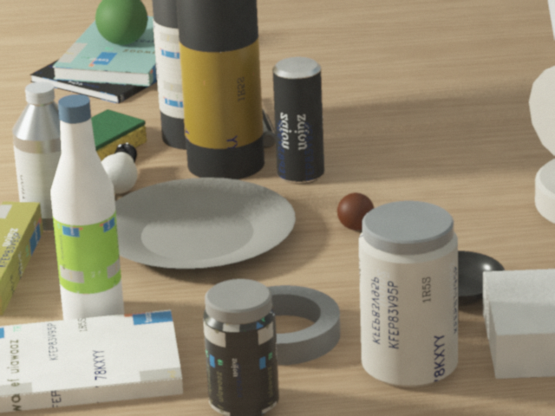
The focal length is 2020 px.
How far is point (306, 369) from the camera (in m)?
1.89
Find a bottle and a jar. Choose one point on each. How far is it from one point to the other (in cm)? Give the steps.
Bottle: at (85, 220), depth ≈ 192.0 cm
Jar: at (241, 348), depth ≈ 178.0 cm
Gap across the image ≈ 18.8 cm
Depth gap = 192.0 − 178.0 = 14.0 cm
Total distance = √(gap across the image² + depth gap²) = √(18.8² + 14.0²) = 23.4 cm
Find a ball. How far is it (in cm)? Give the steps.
Location: (354, 210)
Opposite edges: (344, 226), (363, 194)
Size in the image = √((363 − 344)² + (226 − 194)²) = 37 px
True size ≈ 3.9 cm
Distance = focal length × true size ÷ size in the image = 2020 × 3.9 ÷ 37 = 212.9 cm
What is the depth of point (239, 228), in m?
2.15
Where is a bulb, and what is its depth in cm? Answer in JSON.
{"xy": [121, 167], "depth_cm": 221.5}
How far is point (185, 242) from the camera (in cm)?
212.2
